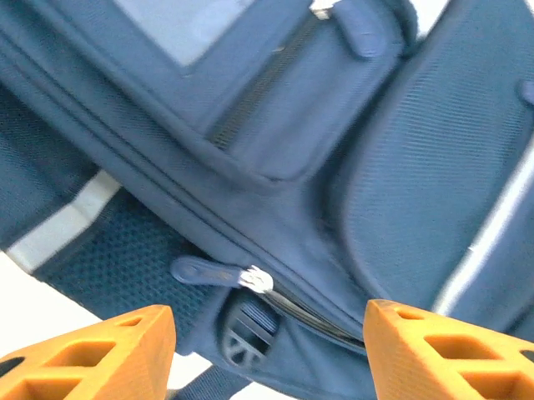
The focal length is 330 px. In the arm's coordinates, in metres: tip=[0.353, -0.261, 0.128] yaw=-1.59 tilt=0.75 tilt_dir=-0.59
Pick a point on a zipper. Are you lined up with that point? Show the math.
Zipper: pixel (192, 270)
Going straight down, the gripper lands at: (208, 292)
Error right in the picture ≈ -0.009 m
Error up in the picture ≈ 0.010 m
Picture right, in the arm's axes = (cos(yaw), sin(yaw)) = (cos(-1.59), sin(-1.59)) = (-0.019, -1.000)
Picture up, in the arm's axes = (-sin(yaw), cos(yaw)) = (1.000, -0.019)
Move = error right · picture right + error up · picture up = -0.009 · (-0.019, -1.000) + 0.010 · (1.000, -0.019) = (0.010, 0.009) m
New position = tip + move = (0.353, -0.261) + (0.010, 0.009) = (0.363, -0.252) m
Length of the move = √(0.010² + 0.009²) = 0.013 m
Lined up (within 0.02 m)? 0.013 < 0.02, so yes
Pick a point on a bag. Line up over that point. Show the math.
Bag: pixel (395, 154)
Going straight down, the gripper lands at: (208, 292)
Error right in the picture ≈ 0.088 m
Error up in the picture ≈ 0.068 m
Picture right, in the arm's axes = (cos(yaw), sin(yaw)) = (cos(-1.59), sin(-1.59)) = (-0.019, -1.000)
Picture up, in the arm's axes = (-sin(yaw), cos(yaw)) = (1.000, -0.019)
Move = error right · picture right + error up · picture up = 0.088 · (-0.019, -1.000) + 0.068 · (1.000, -0.019) = (0.066, -0.089) m
New position = tip + move = (0.353, -0.261) + (0.066, -0.089) = (0.419, -0.350) m
Length of the move = √(0.066² + (-0.089)²) = 0.111 m
Lined up already (within 0.02 m)? 0.111 ≥ 0.02, so no
